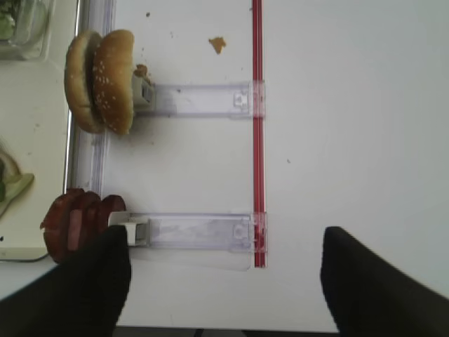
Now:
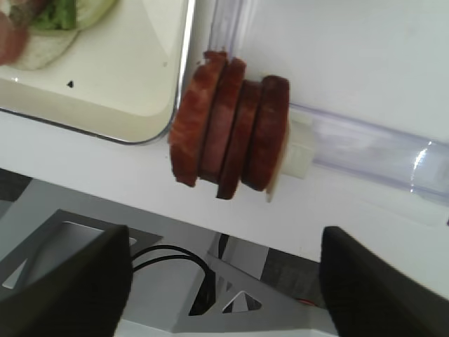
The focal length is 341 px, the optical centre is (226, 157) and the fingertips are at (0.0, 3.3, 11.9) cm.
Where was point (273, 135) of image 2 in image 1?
[104, 219]
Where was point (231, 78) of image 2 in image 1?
[82, 197]
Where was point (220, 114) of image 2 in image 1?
[74, 214]
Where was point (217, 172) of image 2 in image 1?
[76, 249]
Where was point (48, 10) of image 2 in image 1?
out of view
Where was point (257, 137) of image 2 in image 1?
[98, 223]
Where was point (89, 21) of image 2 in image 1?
[12, 196]
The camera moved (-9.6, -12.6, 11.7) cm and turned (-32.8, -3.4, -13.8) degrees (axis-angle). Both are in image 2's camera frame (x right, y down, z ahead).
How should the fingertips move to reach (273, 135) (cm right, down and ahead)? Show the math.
Same point in image 1: (104, 219)
Lens distortion: small
Without the rotation = (104, 219) rotated by (32.8, 3.4, 13.8) degrees = (130, -14)
Shift in y = -14 − 135 = -149 px
Pixels from centre = -14 − 157 = -171 px
Depth = (focal length × move down − pixels from centre × move ahead) ÷ shift = (341 × (-12.6) − (-171) × 11.7) ÷ (-149) = (-4296.6 − (-2000.7)) ÷ (-149) = -2295.9 ÷ (-149) = 15.4 cm
Right of the camera = (x − centre x) × depth ÷ focal length = (273 − 226) × 15.4 ÷ 341 = 2.1 cm
Down from the camera = (y − centre y) × depth ÷ focal length = (135 − 157) × 15.4 ÷ 341 = -1.0 cm
From the fingertips = (right, down, depth) − fingertips = (2.1, -1.0, 15.4) − (0.0, 3.3, 11.9) = (2.1, -4.3, 3.5) cm
Would the fingertips close on that exact spot? no
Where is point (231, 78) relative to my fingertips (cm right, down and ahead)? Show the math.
Same point in image 1: (82, 197)
Lens distortion: small
Without the rotation = (82, 197) rotated by (32.8, 3.4, 13.8) degrees = (108, -46)
Shift in y = -46 − 78 = -124 px
Pixels from centre = -46 − 157 = -203 px
Depth = (focal length × move down − pixels from centre × move ahead) ÷ shift = (341 × (-12.6) − (-203) × 11.7) ÷ (-124) = (-4296.6 − (-2375.1)) ÷ (-124) = -1921.5 ÷ (-124) = 15.5 cm
Right of the camera = (x − centre x) × depth ÷ focal length = (231 − 226) × 15.5 ÷ 341 = 0.2 cm
Down from the camera = (y − centre y) × depth ÷ focal length = (78 − 157) × 15.5 ÷ 341 = -3.6 cm
From the fingertips = (right, down, depth) − fingertips = (0.2, -3.6, 15.5) − (0.0, 3.3, 11.9) = (0.2, -6.9, 3.6) cm
Would the fingertips close on that exact spot? no
